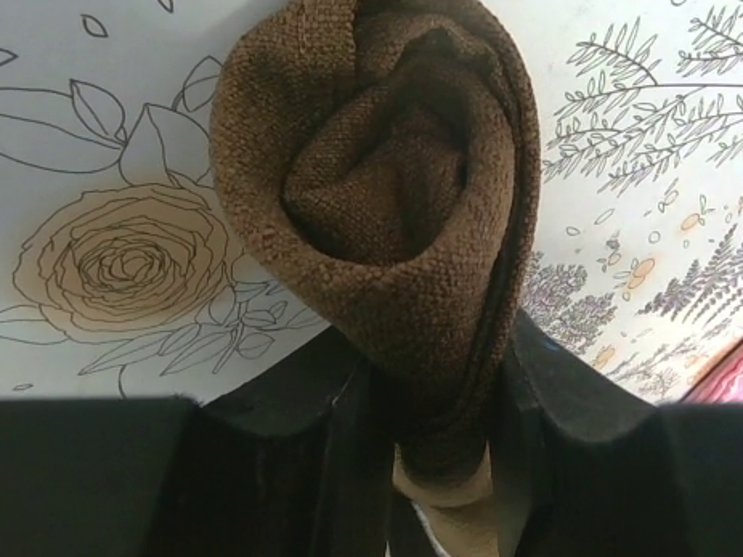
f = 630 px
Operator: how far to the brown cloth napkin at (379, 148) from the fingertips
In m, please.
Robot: Approx. 0.053 m
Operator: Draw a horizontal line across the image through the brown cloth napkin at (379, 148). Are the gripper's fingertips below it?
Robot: Yes
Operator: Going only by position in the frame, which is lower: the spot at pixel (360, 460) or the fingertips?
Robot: The spot at pixel (360, 460)
